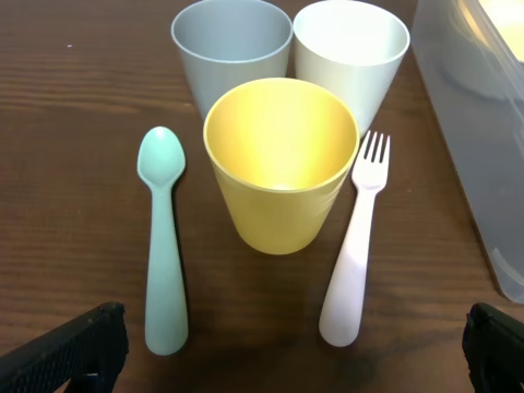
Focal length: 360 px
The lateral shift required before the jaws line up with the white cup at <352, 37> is 4.5 centimeters to the right.
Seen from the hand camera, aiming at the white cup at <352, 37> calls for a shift up.
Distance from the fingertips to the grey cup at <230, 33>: 22.1 centimeters.
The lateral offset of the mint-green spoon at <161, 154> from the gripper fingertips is 9.1 centimeters to the left.
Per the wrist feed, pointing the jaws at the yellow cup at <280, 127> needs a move up.
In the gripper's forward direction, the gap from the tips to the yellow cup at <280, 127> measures 13.4 centimeters.
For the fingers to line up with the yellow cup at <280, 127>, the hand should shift 0.6 centimeters to the left.
